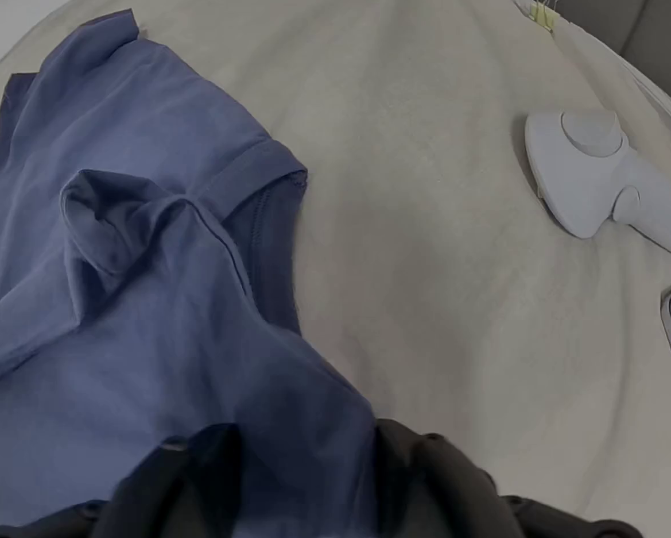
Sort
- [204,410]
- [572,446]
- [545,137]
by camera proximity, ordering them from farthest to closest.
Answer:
[204,410] → [545,137] → [572,446]

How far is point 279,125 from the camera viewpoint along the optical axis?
14.4 cm

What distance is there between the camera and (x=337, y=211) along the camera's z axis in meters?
0.127

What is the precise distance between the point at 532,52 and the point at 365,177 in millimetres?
177

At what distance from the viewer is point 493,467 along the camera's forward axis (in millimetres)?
95

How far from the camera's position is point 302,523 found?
0.120 metres

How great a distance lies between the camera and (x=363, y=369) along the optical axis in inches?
4.25

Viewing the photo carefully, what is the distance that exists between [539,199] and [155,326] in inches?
7.73

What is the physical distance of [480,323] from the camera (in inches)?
4.46

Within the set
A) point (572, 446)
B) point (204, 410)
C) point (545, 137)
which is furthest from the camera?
point (204, 410)

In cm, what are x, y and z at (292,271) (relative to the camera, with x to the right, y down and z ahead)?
(-1.6, 0.1, 11.9)

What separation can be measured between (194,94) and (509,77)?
184 millimetres

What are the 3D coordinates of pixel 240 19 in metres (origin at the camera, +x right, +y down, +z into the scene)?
(-0.068, -0.193, 0.197)

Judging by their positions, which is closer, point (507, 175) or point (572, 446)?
point (572, 446)

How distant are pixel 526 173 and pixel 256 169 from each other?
12.0cm

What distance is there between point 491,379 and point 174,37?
307 mm

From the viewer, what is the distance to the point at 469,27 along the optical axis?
17.5 centimetres

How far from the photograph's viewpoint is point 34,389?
13.6 cm

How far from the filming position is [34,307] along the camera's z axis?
0.144 meters

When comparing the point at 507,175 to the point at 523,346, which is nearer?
the point at 523,346

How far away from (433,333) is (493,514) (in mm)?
64

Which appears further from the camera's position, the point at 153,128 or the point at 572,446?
the point at 153,128

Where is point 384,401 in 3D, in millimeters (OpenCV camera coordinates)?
(17, 45, 104)
